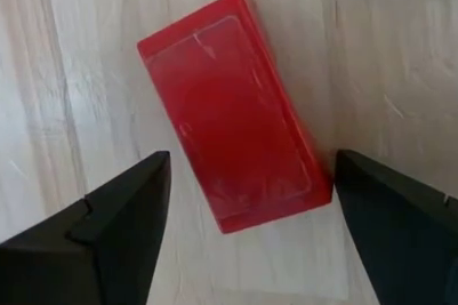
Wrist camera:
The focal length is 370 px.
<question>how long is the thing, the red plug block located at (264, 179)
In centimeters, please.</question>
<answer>Best guess, 5.8 centimeters.</answer>
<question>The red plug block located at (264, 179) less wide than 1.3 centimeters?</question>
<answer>no</answer>
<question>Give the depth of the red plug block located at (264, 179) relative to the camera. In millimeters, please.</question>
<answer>The camera is 97 millimeters from the red plug block located at (264, 179).</answer>
